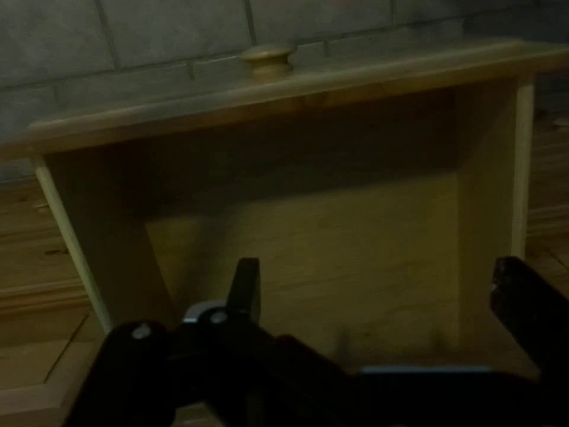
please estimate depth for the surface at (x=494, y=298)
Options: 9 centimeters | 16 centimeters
16 centimeters
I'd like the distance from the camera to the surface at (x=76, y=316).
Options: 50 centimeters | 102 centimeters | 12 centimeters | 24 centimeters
50 centimeters
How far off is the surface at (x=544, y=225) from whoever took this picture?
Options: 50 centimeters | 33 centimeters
50 centimeters
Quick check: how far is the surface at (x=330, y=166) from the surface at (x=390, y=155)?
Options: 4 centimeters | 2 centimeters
4 centimeters
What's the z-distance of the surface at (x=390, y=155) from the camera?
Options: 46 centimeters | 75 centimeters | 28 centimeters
28 centimeters
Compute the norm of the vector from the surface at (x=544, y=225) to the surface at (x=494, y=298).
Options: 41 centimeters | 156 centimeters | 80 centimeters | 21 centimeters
41 centimeters
